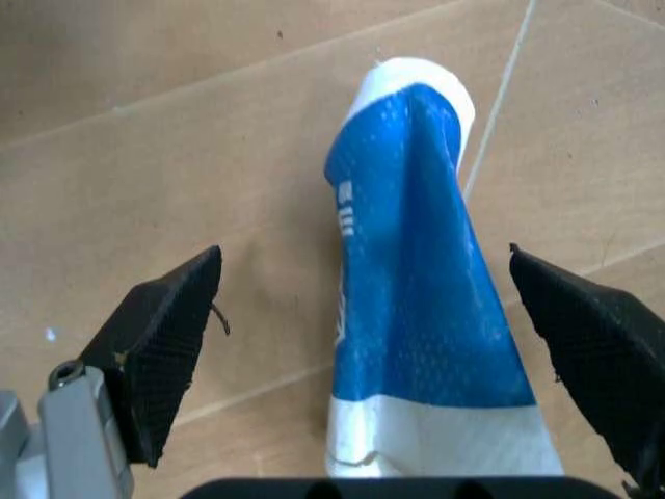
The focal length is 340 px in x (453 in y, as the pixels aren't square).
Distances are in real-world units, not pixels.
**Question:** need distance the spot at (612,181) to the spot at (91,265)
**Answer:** Approx. 27.3cm.

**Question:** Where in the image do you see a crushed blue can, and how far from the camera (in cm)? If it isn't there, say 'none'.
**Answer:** (416,291), 11.2cm

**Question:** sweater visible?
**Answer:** No.

